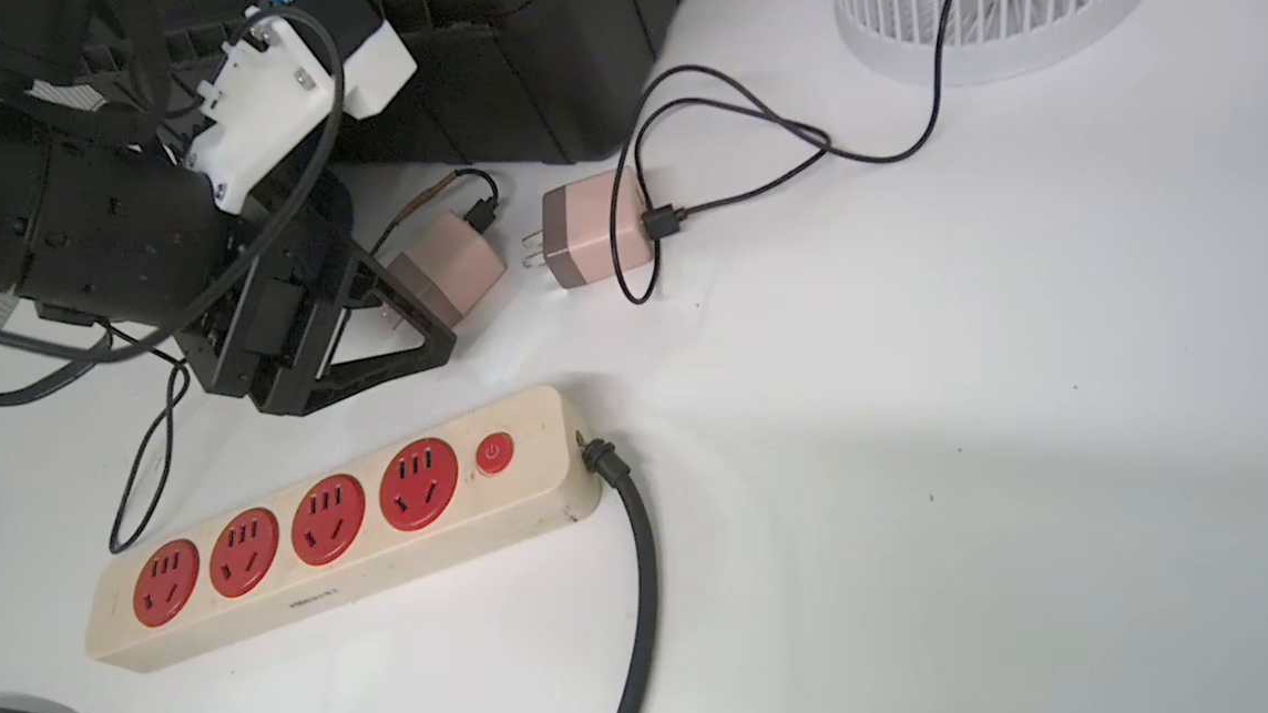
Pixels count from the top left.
Not the length, the width: how wide is the cream power strip @ (491,479)? Approximately 5.0 cm.
